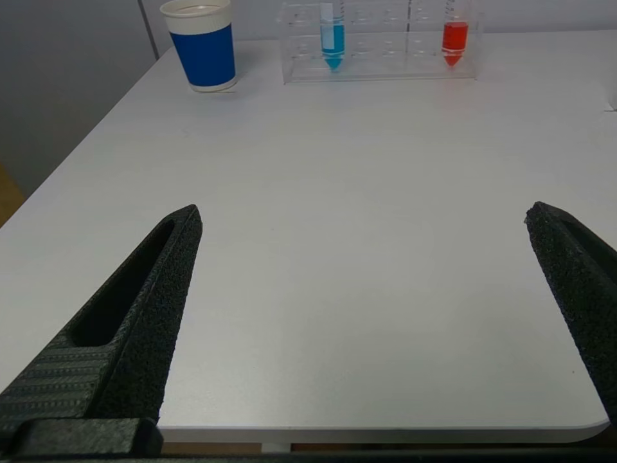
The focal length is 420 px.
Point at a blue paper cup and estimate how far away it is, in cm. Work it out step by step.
Pixel: (207, 66)
Edge pixels: (176, 47), (232, 42)
Span in pixels = √((232 − 176)² + (47 − 42)²) = 56 px
True span ≈ 6.4 cm
Depth = focal length × true span / span in pixels = 420 × 6.4 / 56 = 48.0 cm
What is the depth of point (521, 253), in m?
0.292
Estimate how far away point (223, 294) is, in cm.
27.7
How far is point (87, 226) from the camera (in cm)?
33.6
